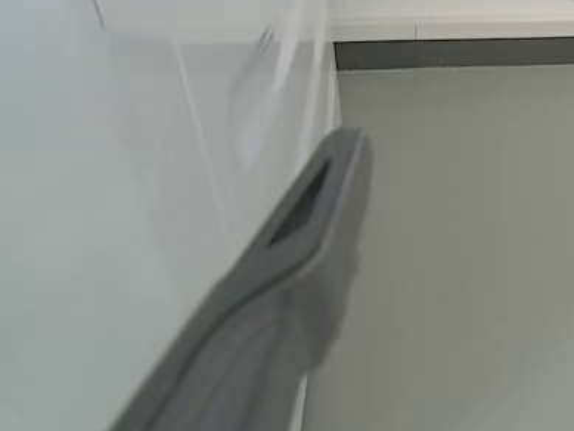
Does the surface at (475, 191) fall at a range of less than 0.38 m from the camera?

No.

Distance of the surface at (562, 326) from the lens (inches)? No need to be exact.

25 in.

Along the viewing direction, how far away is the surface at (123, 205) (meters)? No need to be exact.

0.32 m.

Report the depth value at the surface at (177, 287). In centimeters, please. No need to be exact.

35 cm.

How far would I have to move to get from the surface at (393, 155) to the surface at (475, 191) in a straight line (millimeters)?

113 mm.

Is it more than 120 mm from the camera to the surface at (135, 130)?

Yes.

